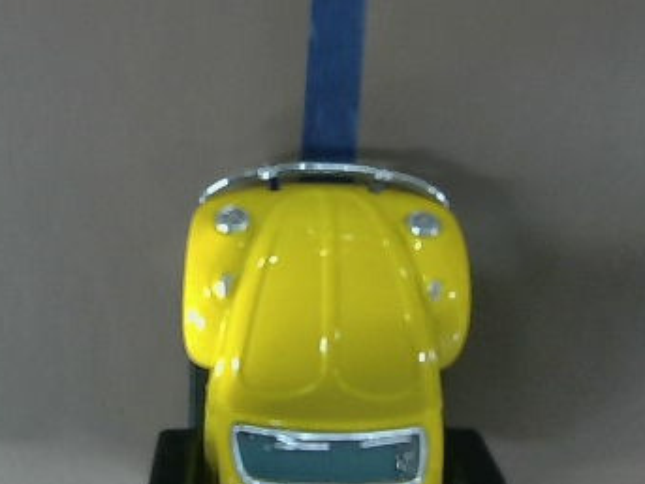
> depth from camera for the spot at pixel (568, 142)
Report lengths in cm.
About 16 cm.
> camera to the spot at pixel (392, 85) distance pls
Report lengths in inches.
About 6 in.
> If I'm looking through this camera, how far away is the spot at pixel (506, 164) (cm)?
Looks like 16 cm.
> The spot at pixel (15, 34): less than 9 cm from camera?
no
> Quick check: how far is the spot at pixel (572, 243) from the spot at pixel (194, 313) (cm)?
Approximately 8 cm.
